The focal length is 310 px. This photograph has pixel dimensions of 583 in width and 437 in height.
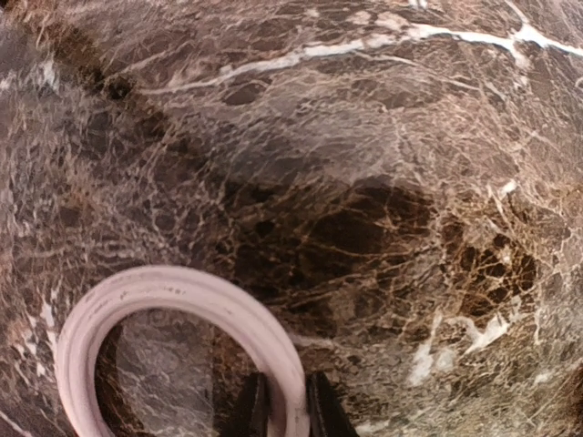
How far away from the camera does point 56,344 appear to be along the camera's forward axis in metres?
0.10

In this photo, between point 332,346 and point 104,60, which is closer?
point 332,346

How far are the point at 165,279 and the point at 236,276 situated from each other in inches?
1.01

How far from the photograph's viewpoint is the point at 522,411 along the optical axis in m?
0.09

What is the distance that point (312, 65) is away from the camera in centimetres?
11.0

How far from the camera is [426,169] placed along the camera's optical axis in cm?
10.3

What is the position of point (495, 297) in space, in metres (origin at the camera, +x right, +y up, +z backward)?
(0.079, -0.029, -0.096)

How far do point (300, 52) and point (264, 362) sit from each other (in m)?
0.12

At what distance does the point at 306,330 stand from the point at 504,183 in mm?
93

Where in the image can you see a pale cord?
[183, 287]

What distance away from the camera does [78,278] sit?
0.348ft

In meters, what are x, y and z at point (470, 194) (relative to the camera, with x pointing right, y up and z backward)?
(0.069, 0.009, -0.101)

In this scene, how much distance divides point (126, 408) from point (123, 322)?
0.04 m

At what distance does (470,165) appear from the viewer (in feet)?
0.34

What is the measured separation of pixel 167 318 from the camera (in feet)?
0.34

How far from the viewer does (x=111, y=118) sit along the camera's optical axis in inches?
4.47
